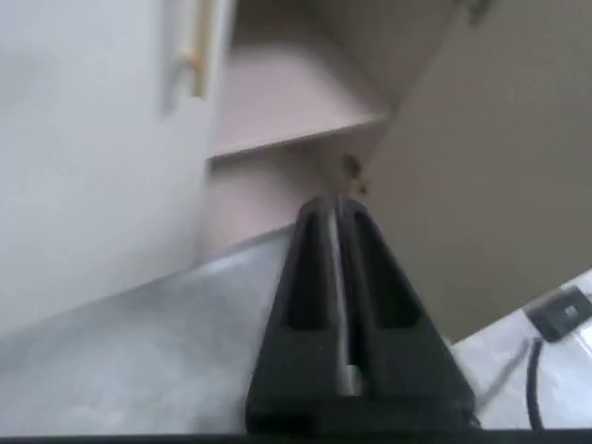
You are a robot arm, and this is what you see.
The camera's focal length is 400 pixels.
Let me know the depth of the spot at pixel 560,391. Answer: About 40.2 inches.
Let me know the depth of the spot at pixel 70,407. Answer: About 27.6 inches.
Let me know the depth of the spot at pixel 1,326. Answer: About 22.2 inches.
Let me know the depth of the spot at pixel 111,345. Answer: About 30.3 inches.
Let me know the depth of the spot at pixel 561,252. Answer: About 23.4 inches.
Let me know the depth of the spot at pixel 495,408. Answer: About 36.5 inches.
How far is the spot at pixel 47,252 from where the picture was taken? Answer: About 19.5 inches.
